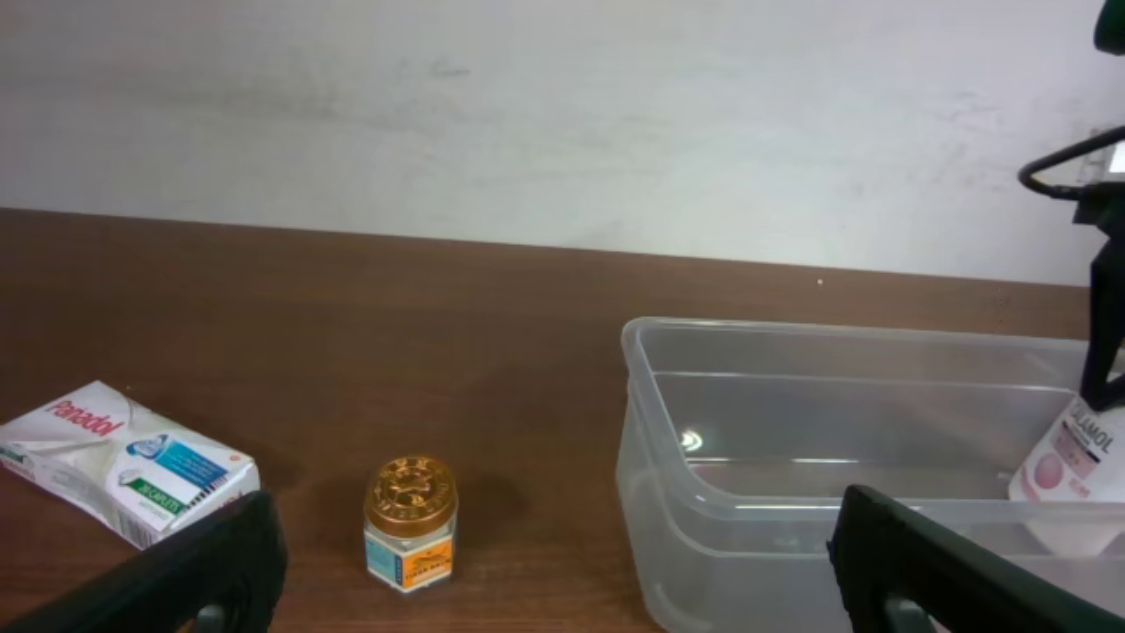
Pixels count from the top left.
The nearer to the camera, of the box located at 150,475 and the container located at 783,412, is the box.
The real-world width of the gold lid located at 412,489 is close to 1.5 inches.
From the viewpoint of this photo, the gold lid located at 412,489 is 9.8 inches away.
